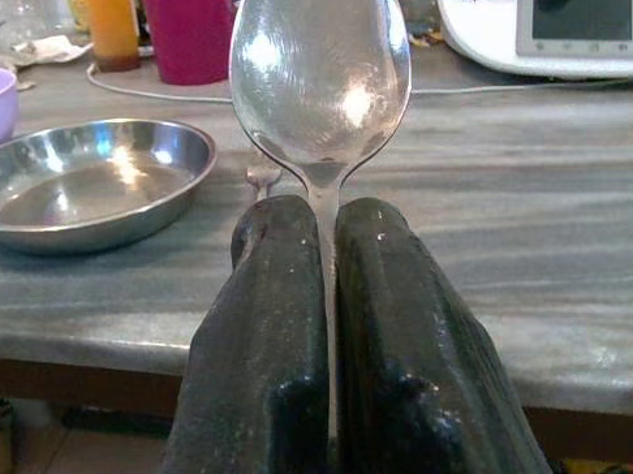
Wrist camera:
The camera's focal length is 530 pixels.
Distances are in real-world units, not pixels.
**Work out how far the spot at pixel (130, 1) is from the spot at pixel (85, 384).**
0.499 m

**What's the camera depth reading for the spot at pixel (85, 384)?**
0.245 m

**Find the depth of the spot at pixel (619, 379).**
0.210 m

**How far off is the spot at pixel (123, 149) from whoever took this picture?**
0.357 m

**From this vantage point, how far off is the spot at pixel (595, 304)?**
0.243 m

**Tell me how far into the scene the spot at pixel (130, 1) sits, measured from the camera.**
0.590 m

